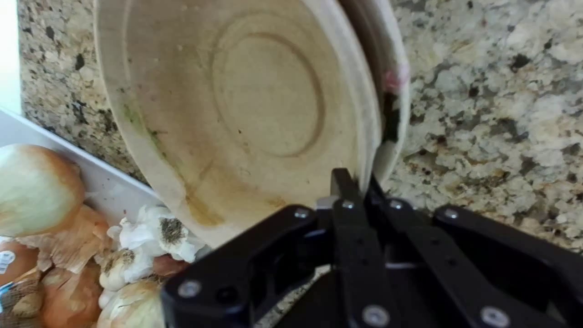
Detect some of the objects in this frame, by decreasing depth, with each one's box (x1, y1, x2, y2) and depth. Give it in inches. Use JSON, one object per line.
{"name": "onion", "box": [0, 241, 39, 286], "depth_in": 15.2}
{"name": "garlic bulb", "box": [98, 289, 116, 309], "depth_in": 15.0}
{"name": "onion", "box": [41, 261, 102, 328], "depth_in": 14.9}
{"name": "onion", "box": [17, 205, 111, 273], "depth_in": 14.8}
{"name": "white tray", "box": [0, 110, 162, 225], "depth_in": 13.8}
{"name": "garlic bulb", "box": [99, 248, 153, 291], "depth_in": 13.7}
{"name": "onion", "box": [153, 254, 189, 277], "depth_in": 13.4}
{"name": "garlic bulb", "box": [108, 206, 205, 262], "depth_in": 12.1}
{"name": "onion", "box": [0, 144, 84, 237], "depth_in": 12.0}

